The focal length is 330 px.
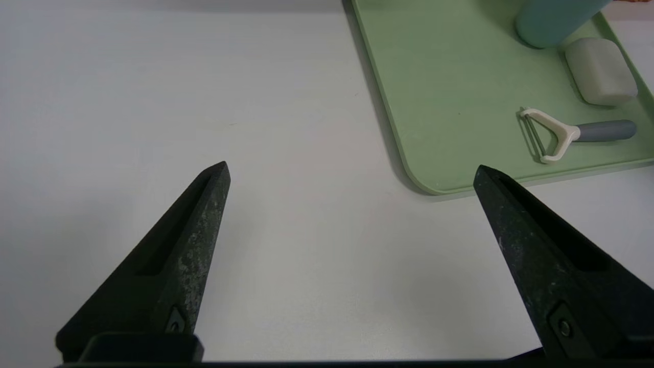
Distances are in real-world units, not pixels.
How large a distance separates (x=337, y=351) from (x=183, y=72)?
0.265 metres

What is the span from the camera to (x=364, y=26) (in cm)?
34.7

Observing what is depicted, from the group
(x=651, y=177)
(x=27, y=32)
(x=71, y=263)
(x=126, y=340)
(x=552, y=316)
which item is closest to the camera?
(x=126, y=340)

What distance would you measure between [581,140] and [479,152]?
13.3 cm

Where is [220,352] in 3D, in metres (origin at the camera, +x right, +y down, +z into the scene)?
(-0.072, 0.112, 0.221)

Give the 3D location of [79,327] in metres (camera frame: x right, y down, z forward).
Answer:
(-0.048, 0.027, 0.063)

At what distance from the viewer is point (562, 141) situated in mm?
352

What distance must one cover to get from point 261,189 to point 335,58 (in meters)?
0.163

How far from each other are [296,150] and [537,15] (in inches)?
13.39

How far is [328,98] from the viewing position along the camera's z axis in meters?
0.317

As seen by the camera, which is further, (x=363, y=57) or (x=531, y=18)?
(x=531, y=18)

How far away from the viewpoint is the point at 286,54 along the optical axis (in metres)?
0.325

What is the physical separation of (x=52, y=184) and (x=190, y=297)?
22.1 cm

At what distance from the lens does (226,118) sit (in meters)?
0.285

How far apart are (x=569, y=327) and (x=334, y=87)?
28.3 centimetres

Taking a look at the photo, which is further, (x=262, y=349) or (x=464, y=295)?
(x=464, y=295)

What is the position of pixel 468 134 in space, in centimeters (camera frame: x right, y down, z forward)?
(14.6, -5.4, 33.9)

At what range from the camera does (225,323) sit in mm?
228

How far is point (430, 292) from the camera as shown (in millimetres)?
270

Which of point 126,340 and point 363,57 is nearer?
point 126,340

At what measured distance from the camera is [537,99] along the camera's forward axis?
382 millimetres

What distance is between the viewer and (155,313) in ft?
0.220

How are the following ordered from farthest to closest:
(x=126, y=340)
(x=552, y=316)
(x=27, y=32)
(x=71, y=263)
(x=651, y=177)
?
(x=651, y=177)
(x=27, y=32)
(x=71, y=263)
(x=552, y=316)
(x=126, y=340)
